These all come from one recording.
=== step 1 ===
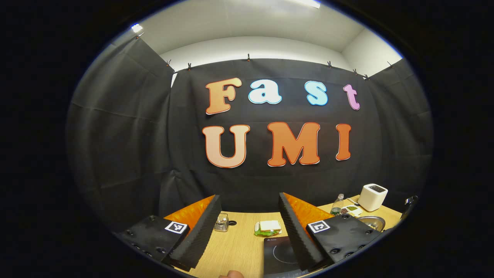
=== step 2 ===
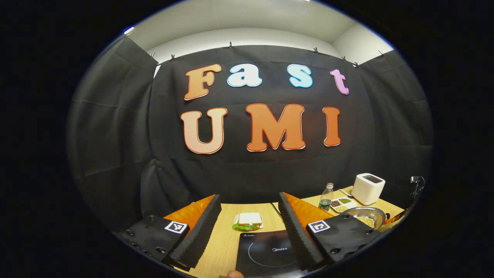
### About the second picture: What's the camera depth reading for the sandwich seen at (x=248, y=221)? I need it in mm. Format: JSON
{"value_mm": 416}

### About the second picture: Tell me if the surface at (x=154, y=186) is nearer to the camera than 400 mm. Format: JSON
{"value": false}

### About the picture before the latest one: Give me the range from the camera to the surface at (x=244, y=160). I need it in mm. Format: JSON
{"value_mm": 754}

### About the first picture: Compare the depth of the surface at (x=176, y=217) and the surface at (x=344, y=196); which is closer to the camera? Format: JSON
{"value": "surface at (x=176, y=217)"}

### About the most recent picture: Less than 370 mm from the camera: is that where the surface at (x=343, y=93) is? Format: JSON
{"value": false}

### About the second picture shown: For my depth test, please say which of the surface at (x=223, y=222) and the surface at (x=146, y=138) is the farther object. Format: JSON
{"value": "surface at (x=146, y=138)"}

